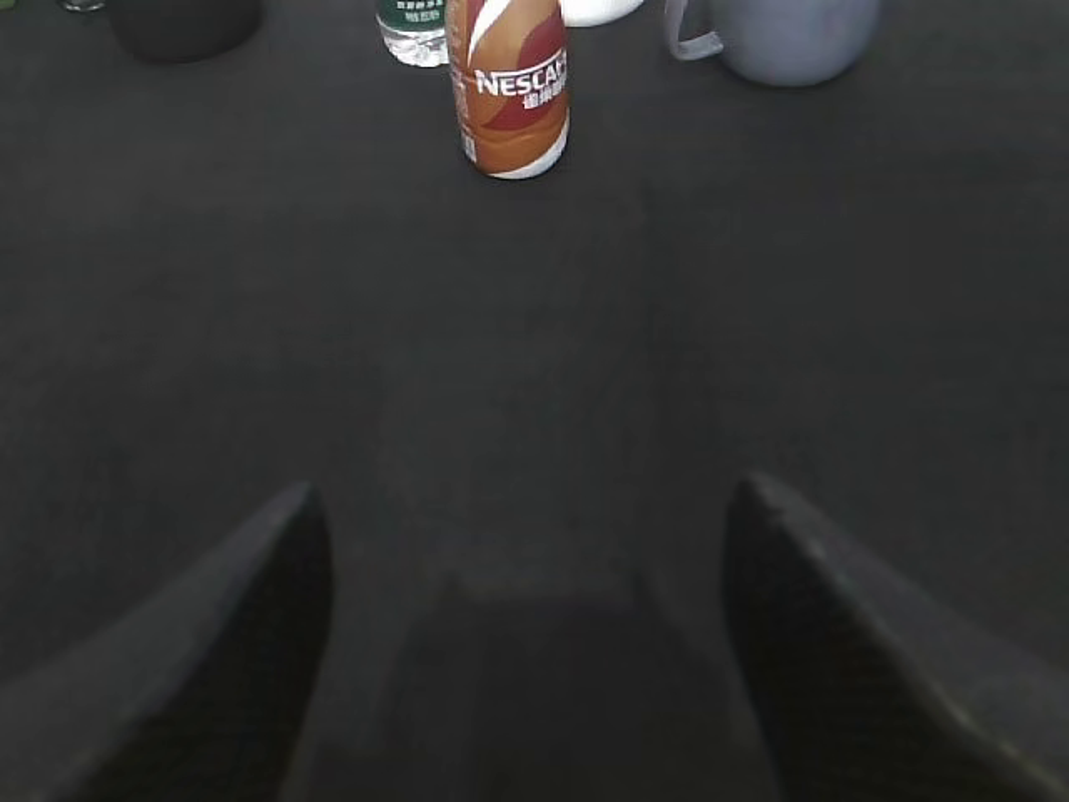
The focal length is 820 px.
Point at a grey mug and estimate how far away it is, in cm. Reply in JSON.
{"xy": [787, 35], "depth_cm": 38.9}
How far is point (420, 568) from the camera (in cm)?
28.6
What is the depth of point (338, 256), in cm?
38.2
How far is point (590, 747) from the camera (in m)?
0.246
